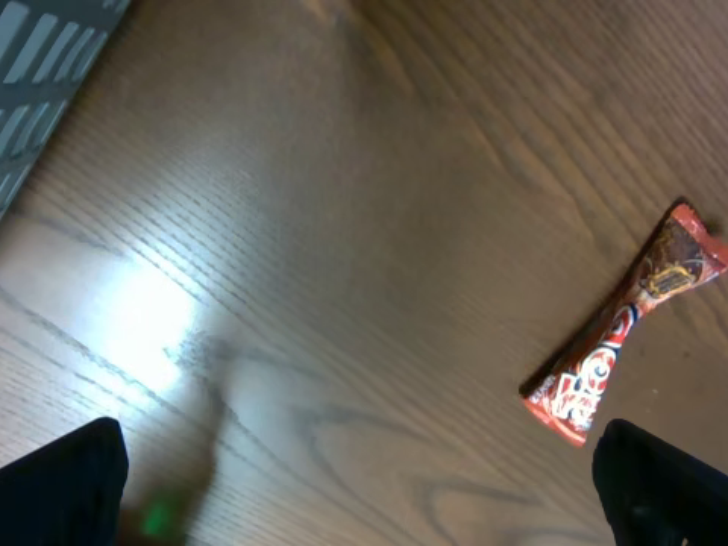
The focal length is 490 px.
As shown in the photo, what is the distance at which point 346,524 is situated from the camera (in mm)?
382

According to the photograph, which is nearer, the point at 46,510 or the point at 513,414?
the point at 46,510

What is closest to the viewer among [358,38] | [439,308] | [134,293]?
[358,38]

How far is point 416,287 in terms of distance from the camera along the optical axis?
33.0cm

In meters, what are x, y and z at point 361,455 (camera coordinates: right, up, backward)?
(-0.002, -0.136, -0.365)

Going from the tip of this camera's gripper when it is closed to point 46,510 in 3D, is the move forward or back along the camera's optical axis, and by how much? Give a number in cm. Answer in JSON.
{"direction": "back", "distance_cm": 2.2}

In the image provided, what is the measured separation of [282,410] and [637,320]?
0.873 ft

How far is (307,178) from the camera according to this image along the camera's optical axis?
29.8 cm

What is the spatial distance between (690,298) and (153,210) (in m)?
0.377

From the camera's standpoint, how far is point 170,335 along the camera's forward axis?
1.035 feet

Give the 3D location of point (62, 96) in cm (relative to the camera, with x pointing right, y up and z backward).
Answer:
(-15.1, 8.9, -24.3)

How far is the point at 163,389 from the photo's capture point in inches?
12.83

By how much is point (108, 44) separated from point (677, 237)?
37.4cm

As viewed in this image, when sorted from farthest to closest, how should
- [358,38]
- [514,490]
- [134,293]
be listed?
[514,490] → [134,293] → [358,38]

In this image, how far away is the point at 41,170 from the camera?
27.5 centimetres

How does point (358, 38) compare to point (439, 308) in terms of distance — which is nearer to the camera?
point (358, 38)

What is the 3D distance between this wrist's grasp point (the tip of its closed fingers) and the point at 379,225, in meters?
0.228

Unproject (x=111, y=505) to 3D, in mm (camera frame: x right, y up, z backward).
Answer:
(-48, -44, -92)

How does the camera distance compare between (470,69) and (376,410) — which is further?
(376,410)

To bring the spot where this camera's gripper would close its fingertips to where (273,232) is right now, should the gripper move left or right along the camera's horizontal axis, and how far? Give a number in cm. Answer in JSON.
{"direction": "left", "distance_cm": 5.4}

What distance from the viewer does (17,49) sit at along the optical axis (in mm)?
165

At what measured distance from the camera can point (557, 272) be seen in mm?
341

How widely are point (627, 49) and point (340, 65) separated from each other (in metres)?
0.178

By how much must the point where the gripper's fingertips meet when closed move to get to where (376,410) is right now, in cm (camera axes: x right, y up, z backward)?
(1.1, -6.5, -25.9)

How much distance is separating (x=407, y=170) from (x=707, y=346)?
0.908ft

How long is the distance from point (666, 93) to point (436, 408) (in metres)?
0.261

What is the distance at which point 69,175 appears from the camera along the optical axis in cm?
27.8
